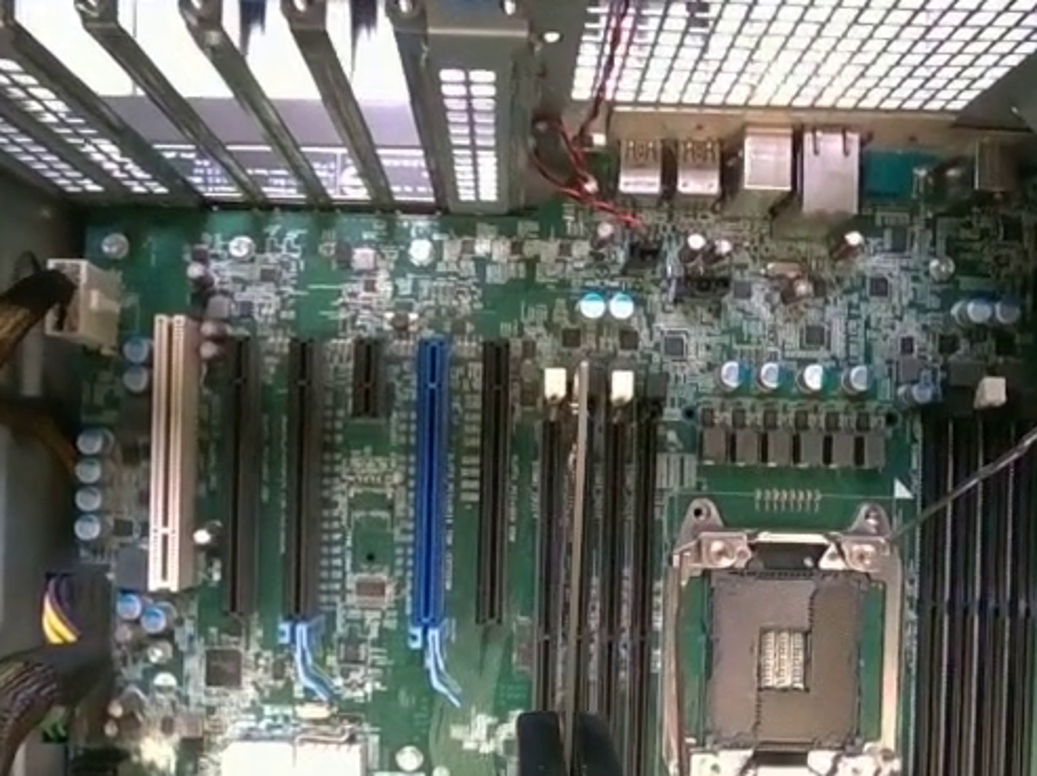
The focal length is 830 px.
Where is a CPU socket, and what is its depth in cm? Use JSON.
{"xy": [777, 644], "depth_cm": 26.9}
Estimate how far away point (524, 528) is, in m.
0.269
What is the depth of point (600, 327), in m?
0.269
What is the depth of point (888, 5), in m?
0.178
